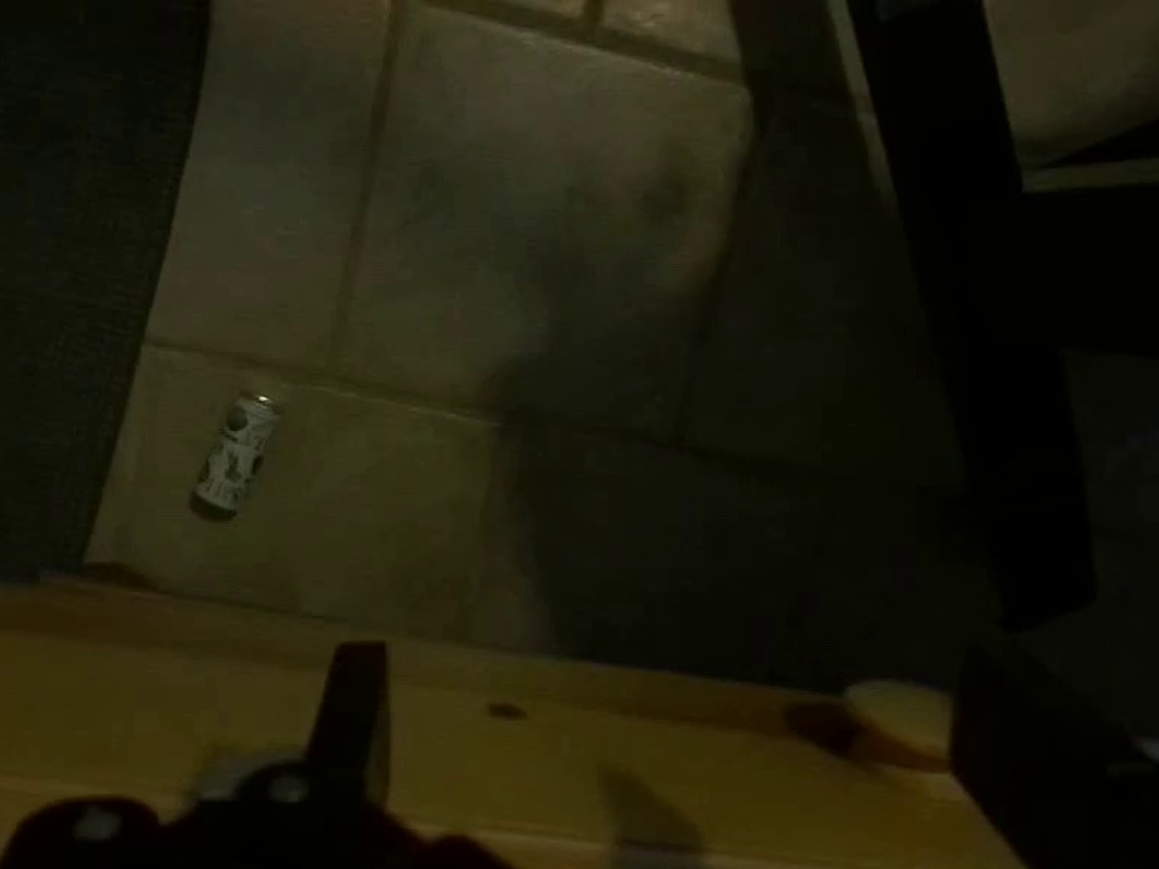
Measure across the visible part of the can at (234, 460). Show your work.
Actual span ≈ 11.1 cm
Opposite edges: (209, 516), (263, 396)
Span in pixels = √((263 - 209)² + (516 - 396)²) = 132 px
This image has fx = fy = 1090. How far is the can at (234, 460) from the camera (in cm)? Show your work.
Depth = focal length × actual span / span in pixels = 1090 × 11.1 / 132 = 91.7 cm
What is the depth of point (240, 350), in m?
0.878
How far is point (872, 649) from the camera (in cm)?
99.4
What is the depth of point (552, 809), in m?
0.233
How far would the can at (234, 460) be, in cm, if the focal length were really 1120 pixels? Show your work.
Depth = focal length × actual span / span in pixels = 1120 × 11.1 / 132 = 94.2 cm
